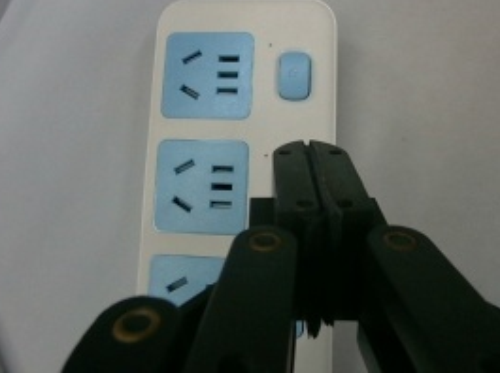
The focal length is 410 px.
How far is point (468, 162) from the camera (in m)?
0.172
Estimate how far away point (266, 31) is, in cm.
15.6
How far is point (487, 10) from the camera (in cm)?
18.2
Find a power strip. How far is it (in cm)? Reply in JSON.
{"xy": [248, 49], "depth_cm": 15.6}
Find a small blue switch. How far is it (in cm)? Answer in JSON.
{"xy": [295, 59], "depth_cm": 15.3}
